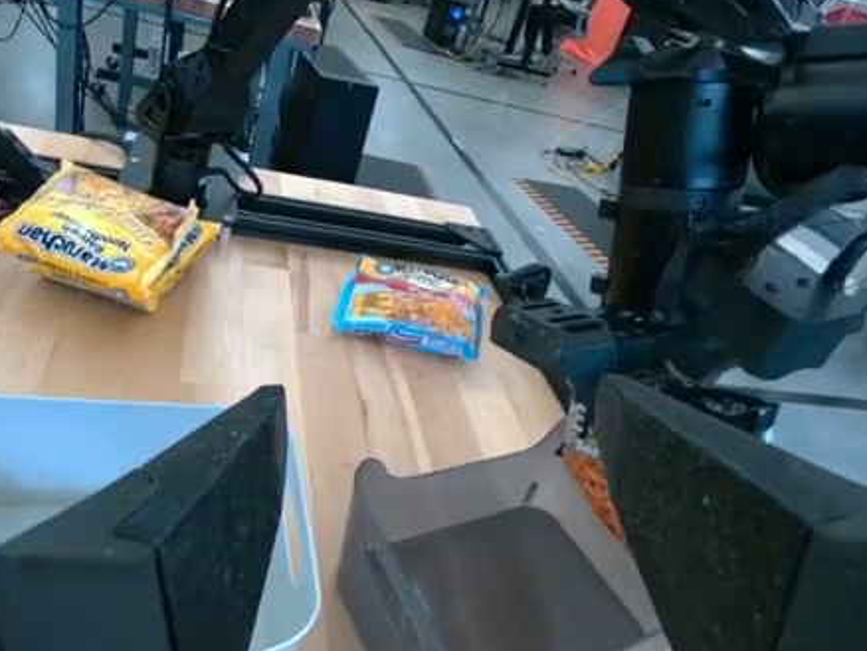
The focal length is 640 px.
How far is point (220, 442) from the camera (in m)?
0.082
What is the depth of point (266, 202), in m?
0.733
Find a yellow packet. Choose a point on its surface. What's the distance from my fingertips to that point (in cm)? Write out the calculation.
Where the fingertips would meet: pixel (429, 420), depth ≈ 10.9 cm
Yellow packet: pixel (96, 234), depth ≈ 50.9 cm
Forward = object depth − fingertip depth = 50.9 − 10.9 = 40.0 cm
Right of the fingertips ≈ -22.6 cm
Down from the fingertips ≈ -7.9 cm
Straight-line distance = √(forward² + right² + down²) = √(40.0² + (-22.6)² + (-7.9)²) = 46.6 cm
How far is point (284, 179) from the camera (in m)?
0.845
